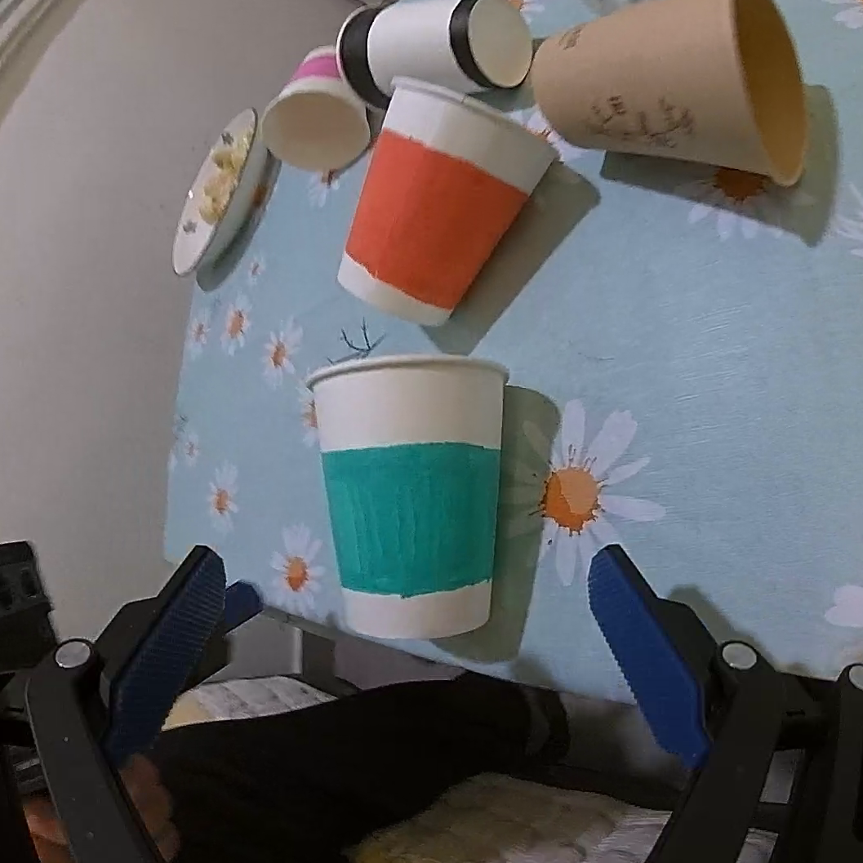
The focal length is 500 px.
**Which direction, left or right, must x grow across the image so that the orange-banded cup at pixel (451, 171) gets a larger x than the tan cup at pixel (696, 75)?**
Left

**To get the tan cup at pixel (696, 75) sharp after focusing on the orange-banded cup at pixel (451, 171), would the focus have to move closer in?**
Yes

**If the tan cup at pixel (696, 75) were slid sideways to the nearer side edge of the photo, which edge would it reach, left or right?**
Right

